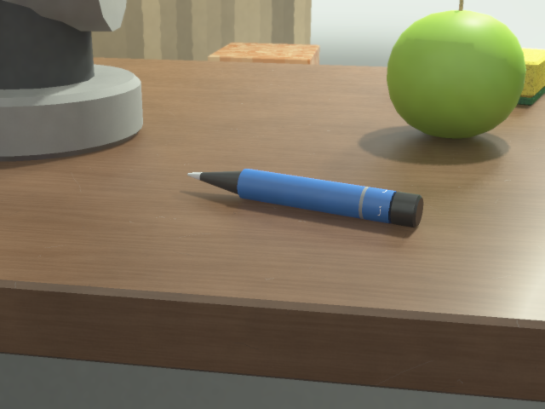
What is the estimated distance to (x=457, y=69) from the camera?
403 millimetres

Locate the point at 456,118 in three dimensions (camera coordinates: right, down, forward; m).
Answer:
(0.108, -0.051, 0.416)

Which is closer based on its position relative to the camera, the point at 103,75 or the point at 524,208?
the point at 524,208

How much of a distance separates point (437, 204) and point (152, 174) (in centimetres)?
14.5

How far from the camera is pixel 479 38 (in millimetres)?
405

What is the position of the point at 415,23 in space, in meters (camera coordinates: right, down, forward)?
(0.087, -0.110, 0.431)

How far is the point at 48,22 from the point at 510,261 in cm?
28.0

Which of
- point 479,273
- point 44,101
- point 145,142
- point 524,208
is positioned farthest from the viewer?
point 145,142

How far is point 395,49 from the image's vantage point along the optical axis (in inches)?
17.12

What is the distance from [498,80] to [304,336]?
23.7cm

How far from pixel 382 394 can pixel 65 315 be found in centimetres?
135.4

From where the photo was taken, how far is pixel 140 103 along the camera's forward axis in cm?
44.3

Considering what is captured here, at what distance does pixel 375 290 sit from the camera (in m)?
0.244

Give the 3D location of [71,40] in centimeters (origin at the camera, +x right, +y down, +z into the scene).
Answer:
(-11.7, -9.5, 41.2)

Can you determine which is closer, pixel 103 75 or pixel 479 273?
pixel 479 273

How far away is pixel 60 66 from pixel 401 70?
0.657 feet

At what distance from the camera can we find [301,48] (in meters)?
2.576

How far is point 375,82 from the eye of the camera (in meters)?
0.646

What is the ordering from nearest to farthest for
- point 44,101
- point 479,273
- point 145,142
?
point 479,273 < point 44,101 < point 145,142

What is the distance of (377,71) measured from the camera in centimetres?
70.8

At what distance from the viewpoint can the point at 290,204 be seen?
31.8 centimetres

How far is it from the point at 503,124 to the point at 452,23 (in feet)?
0.346

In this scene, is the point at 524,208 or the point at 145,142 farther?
the point at 145,142
